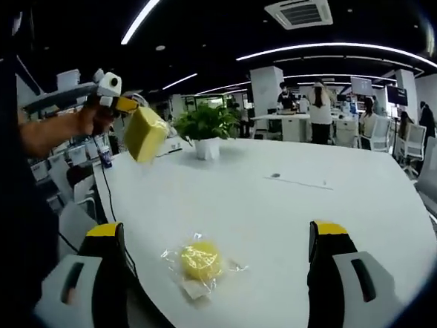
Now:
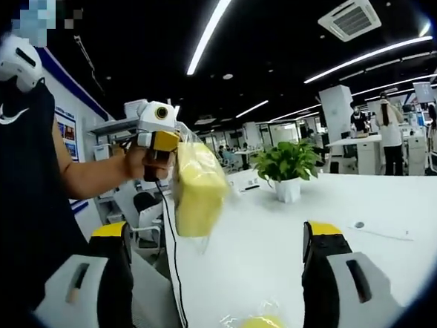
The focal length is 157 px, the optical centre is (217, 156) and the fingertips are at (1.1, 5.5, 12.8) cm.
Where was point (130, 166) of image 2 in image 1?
[84, 122]
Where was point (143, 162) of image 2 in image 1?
[94, 120]
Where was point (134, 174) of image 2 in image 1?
[85, 129]
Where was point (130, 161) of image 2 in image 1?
[84, 118]
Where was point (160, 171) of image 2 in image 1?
[106, 128]
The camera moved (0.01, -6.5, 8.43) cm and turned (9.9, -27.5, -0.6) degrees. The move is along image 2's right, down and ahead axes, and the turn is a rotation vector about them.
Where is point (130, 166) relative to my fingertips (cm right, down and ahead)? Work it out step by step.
In image 1: (84, 122)
Lens distortion: too large to triangulate
Depth ≈ 29.8 cm
Right of the camera ≈ -18.4 cm
Down from the camera ≈ 2.2 cm
From the fingertips = (right, down, depth) - fingertips = (-18.4, 2.2, 29.8) - (1.1, 5.5, 12.8) = (-19.5, -3.3, 17.0) cm
Between the fingers? no
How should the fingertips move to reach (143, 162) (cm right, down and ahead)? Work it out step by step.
In image 1: (94, 120)
Lens distortion: too large to triangulate
Depth ≈ 29.2 cm
Right of the camera ≈ -14.9 cm
Down from the camera ≈ 1.4 cm
From the fingertips = (right, down, depth) - fingertips = (-14.9, 1.4, 29.2) - (1.1, 5.5, 12.8) = (-16.0, -4.1, 16.4) cm
Between the fingers? no
